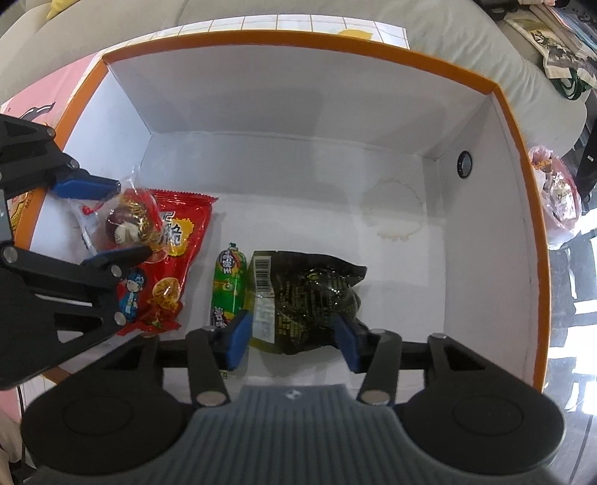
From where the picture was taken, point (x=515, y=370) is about 0.110 metres away.
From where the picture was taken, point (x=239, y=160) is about 0.238 metres away.
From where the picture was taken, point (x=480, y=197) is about 0.173 metres away.
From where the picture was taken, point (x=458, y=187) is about 0.204 metres away.
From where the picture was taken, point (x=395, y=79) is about 0.157 metres away.
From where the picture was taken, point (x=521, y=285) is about 0.121 metres away.
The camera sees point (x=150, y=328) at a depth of 0.175 metres.
